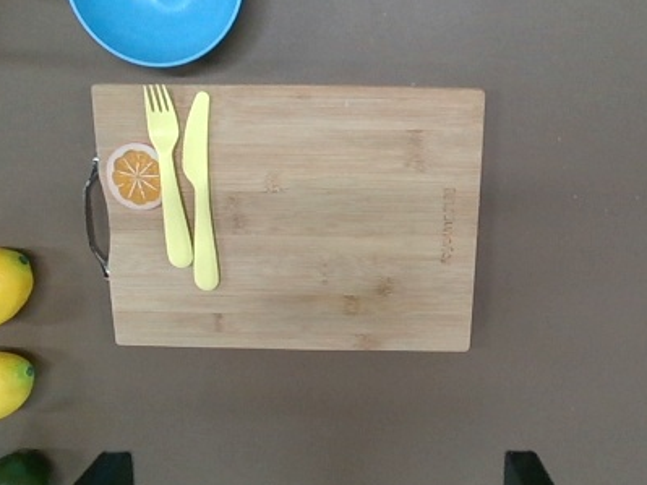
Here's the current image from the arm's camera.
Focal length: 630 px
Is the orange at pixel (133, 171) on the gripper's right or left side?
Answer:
Left
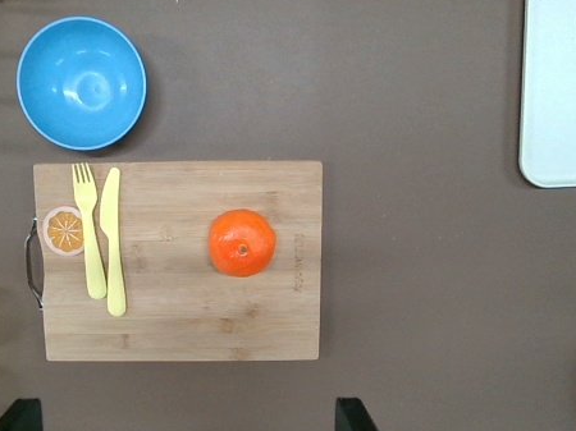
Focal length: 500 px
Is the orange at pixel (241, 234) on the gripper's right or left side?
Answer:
Right
